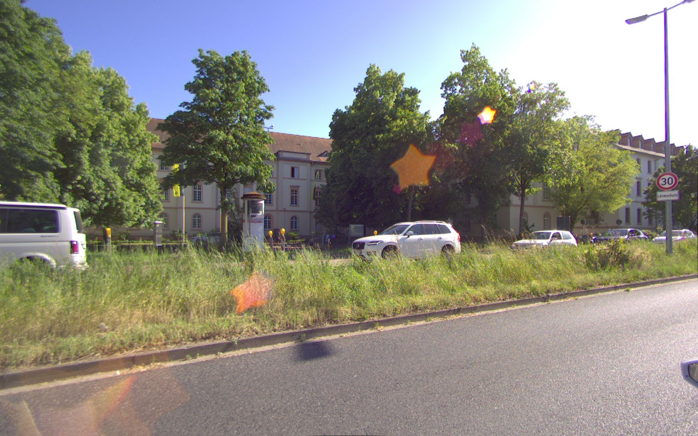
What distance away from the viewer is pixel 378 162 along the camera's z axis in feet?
96.3

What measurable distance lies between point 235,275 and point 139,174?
42341mm

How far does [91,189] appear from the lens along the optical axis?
3270 cm

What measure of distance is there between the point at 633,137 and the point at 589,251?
213 ft

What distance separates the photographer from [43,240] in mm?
8402

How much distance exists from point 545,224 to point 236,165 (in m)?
41.3

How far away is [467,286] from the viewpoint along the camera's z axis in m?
6.75

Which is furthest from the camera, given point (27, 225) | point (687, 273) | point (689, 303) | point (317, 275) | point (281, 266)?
point (687, 273)

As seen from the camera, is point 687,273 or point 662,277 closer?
point 662,277

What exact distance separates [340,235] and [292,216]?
2622cm

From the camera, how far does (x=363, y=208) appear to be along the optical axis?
109 ft

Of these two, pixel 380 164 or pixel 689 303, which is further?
pixel 380 164

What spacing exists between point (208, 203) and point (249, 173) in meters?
33.5

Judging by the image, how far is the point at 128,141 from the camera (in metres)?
41.3

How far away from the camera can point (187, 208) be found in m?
51.1

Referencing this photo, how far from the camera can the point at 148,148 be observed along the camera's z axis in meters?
40.8

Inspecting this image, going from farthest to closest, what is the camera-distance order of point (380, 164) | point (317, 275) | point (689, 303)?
point (380, 164) > point (689, 303) > point (317, 275)

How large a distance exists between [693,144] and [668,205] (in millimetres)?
10391

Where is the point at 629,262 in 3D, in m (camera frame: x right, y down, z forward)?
(7.96, 1.15, 10.25)

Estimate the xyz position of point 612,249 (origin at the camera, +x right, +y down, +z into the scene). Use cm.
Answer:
(738, 79, 1011)

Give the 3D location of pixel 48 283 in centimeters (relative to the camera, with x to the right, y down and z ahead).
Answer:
(-391, 78, 461)

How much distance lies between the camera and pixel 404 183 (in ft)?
98.7

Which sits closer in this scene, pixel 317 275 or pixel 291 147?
pixel 317 275
